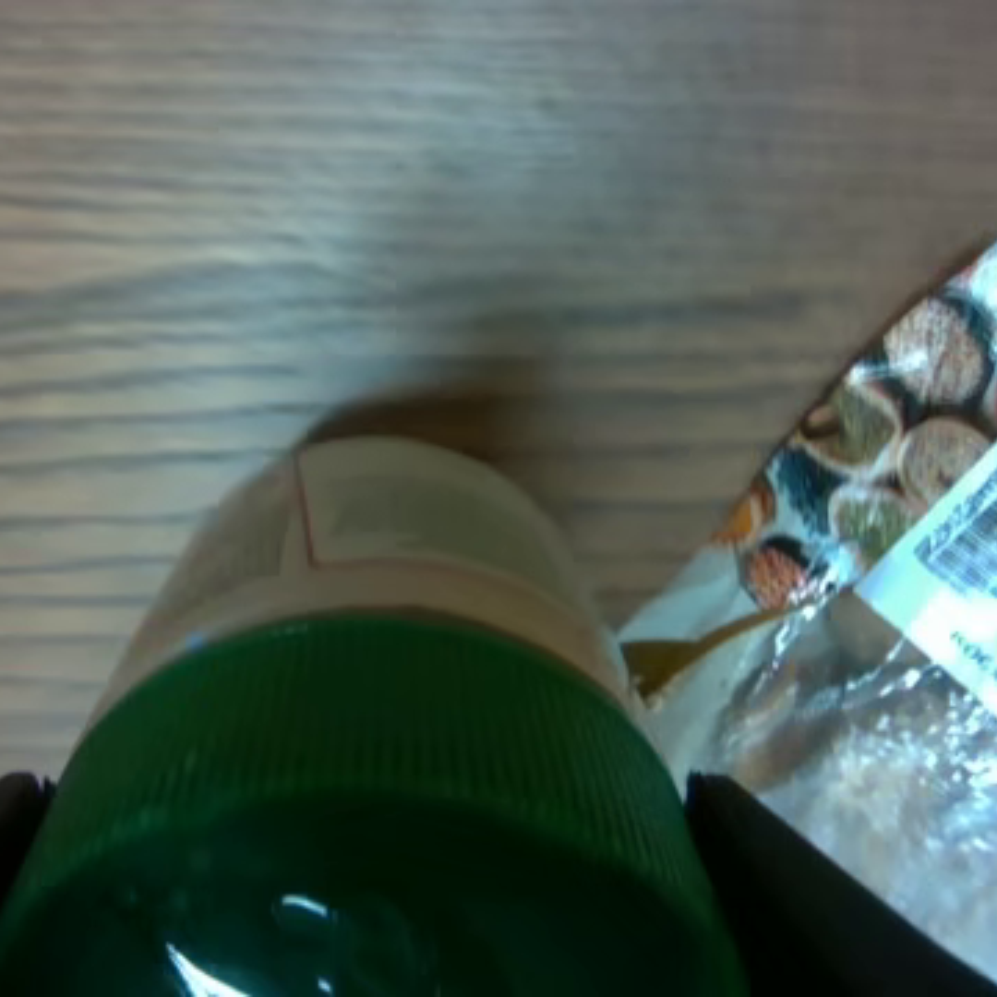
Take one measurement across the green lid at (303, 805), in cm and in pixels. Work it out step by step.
Physical size ≈ 5.3 cm
Opposite edges: (54, 805), (677, 805)
Size in the image = 677 - 54 = 623 px
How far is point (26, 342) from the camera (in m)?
0.172
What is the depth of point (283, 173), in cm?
16.1
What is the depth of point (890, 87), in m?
0.151
